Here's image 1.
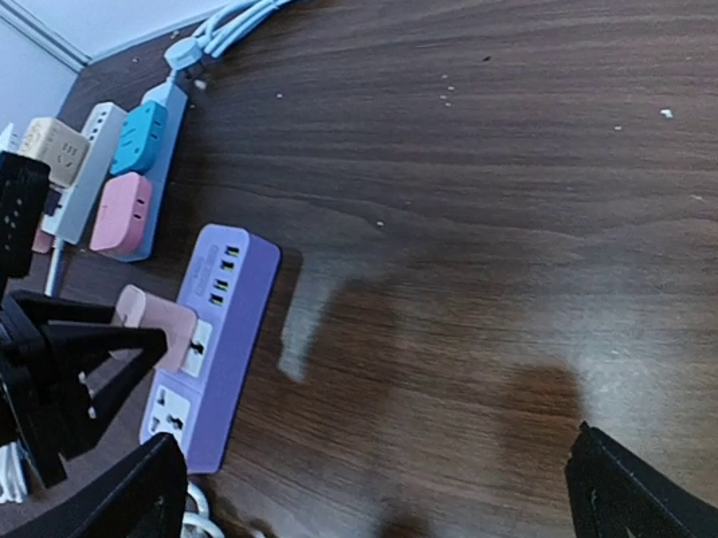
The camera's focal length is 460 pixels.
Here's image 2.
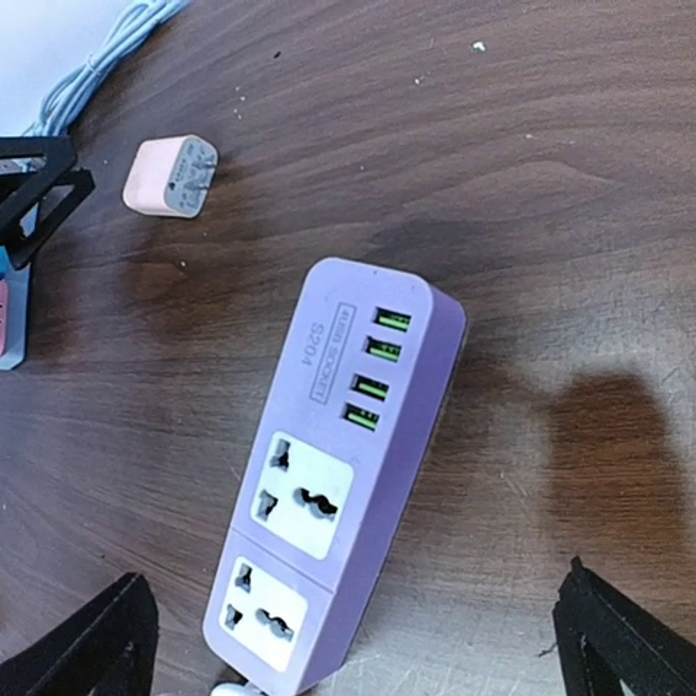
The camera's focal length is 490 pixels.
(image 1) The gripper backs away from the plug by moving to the right.
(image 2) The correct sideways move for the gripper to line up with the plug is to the left.
